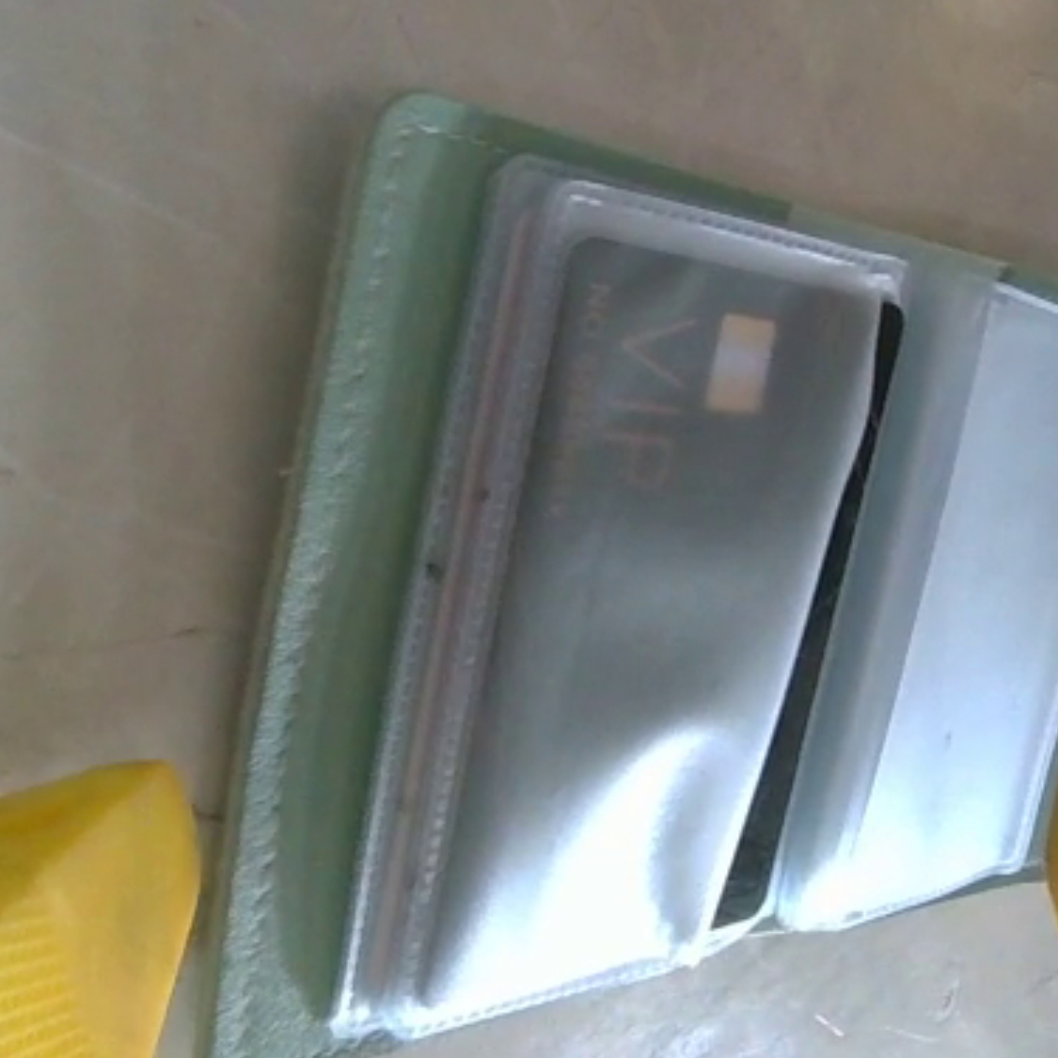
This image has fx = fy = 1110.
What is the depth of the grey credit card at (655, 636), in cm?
12.9
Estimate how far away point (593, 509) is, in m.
0.11
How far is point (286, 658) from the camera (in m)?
0.11
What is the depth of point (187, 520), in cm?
10.5
